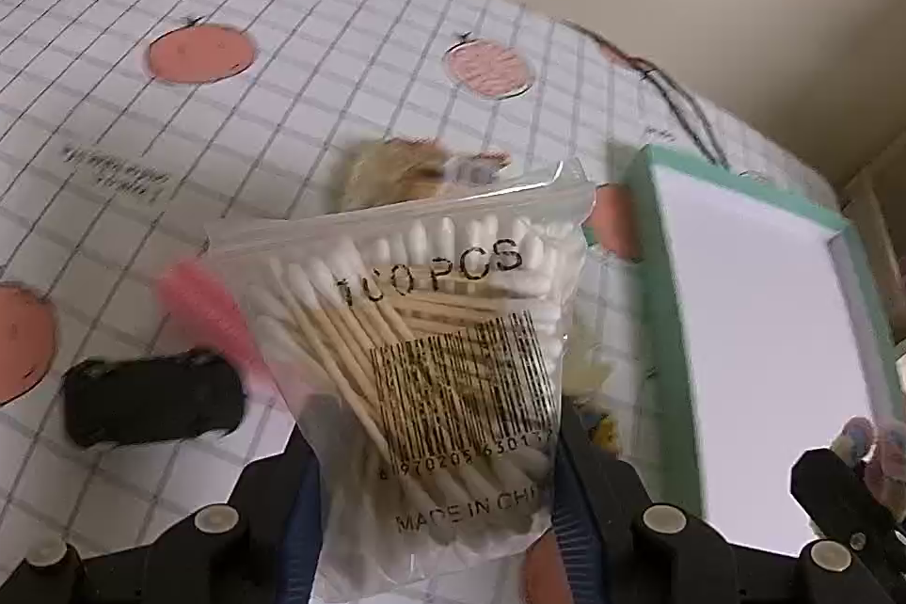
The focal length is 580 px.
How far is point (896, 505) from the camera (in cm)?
11.3
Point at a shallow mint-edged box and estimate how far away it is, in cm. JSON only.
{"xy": [658, 277], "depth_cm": 31.3}
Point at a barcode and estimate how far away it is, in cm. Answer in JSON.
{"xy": [464, 391], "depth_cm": 10.7}
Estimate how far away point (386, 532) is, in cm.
10.3
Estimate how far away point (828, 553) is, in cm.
6.4
